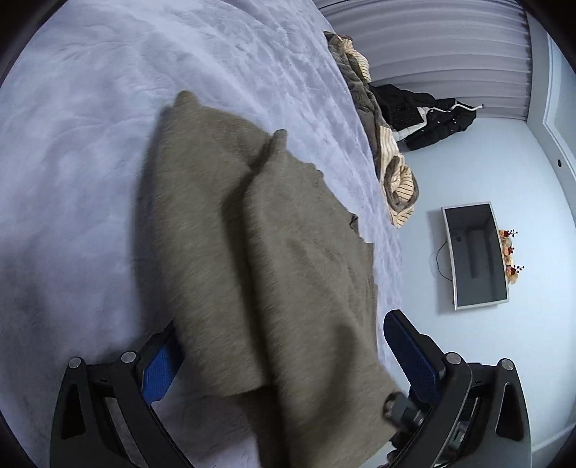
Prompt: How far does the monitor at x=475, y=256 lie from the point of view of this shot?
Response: From where the picture was taken, the monitor at x=475, y=256 is about 1111 millimeters away.

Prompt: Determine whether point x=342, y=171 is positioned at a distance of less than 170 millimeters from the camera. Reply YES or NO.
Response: NO

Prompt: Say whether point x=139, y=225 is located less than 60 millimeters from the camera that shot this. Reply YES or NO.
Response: NO

